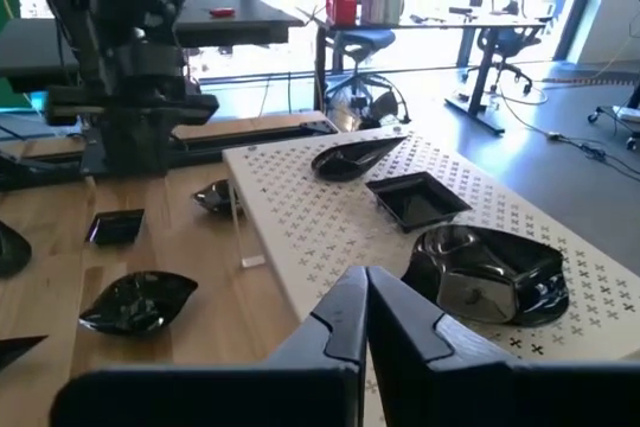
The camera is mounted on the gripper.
the small black square plate @ (114, 229) grip opening (cm):
6
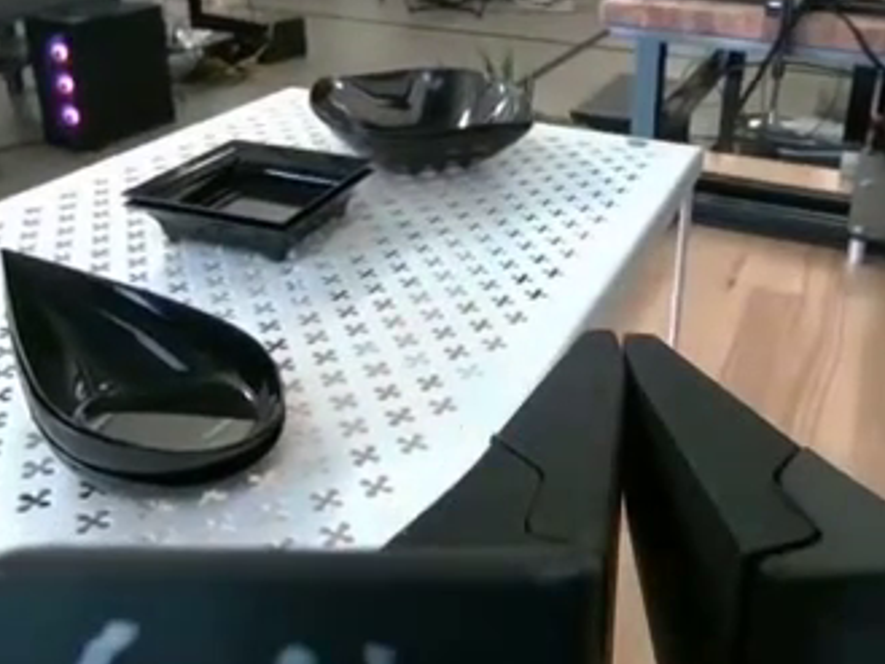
the glossy black teardrop-shaped mini plate @ (154, 385) grip opening (cm):
7
